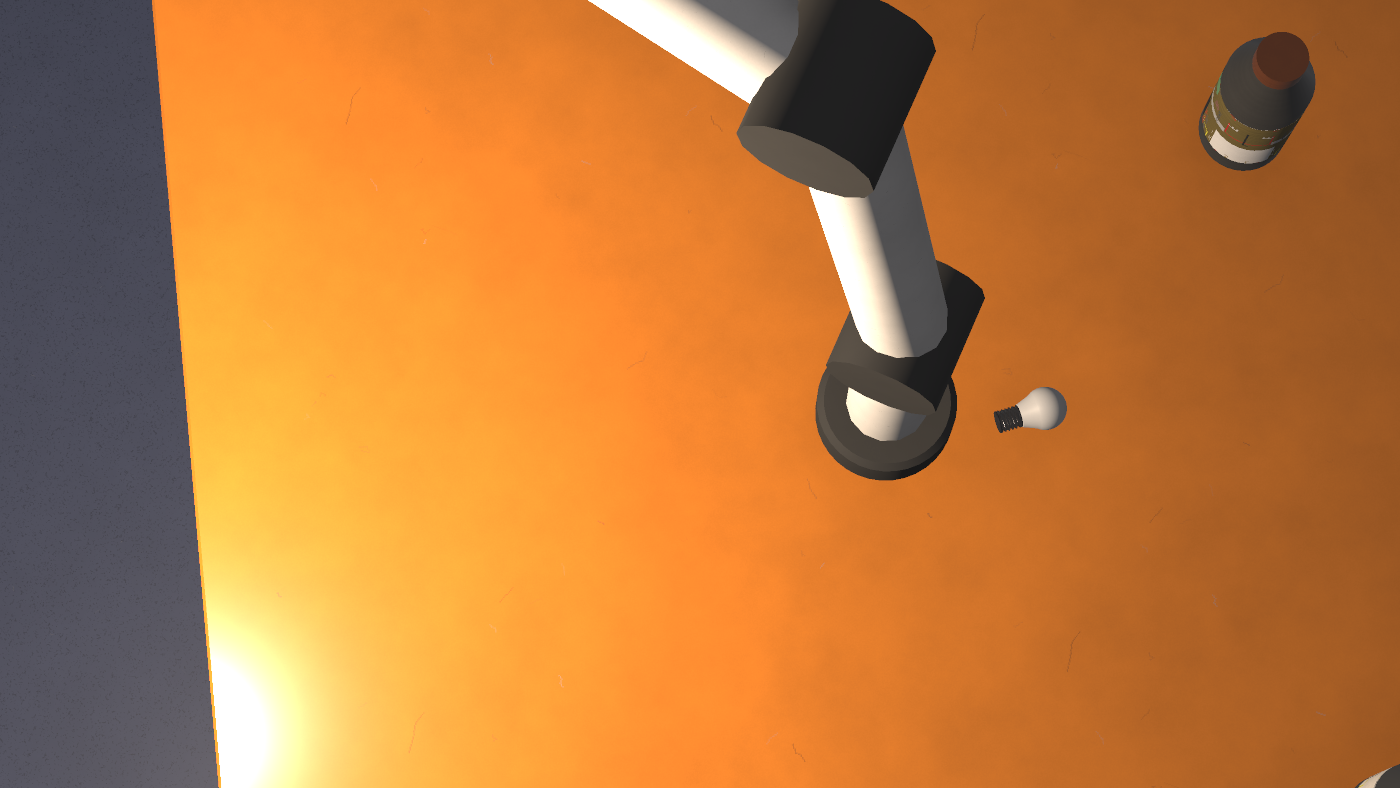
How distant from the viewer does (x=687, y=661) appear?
169.5cm

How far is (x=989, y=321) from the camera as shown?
1741 mm

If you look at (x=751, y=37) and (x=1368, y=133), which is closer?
(x=751, y=37)

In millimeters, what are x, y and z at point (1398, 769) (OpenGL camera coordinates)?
(384, -206, -1594)

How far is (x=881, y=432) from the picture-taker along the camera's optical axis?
1.668m

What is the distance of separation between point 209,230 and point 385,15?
0.172m

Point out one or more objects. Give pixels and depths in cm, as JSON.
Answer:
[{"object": "bulb", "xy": [1034, 411], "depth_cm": 170.5}]

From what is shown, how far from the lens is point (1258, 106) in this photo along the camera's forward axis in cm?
166.6

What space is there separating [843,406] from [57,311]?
1129 millimetres

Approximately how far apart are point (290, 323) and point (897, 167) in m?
0.576

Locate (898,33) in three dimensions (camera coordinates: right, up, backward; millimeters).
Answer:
(82, 150, -1204)

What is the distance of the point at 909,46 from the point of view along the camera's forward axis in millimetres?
1208

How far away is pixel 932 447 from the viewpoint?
1.689m

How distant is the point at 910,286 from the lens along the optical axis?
1.406 metres

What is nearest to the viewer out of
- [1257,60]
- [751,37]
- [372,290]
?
[751,37]

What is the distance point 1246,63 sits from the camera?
1.663 meters

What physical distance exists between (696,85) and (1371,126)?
1.354 ft
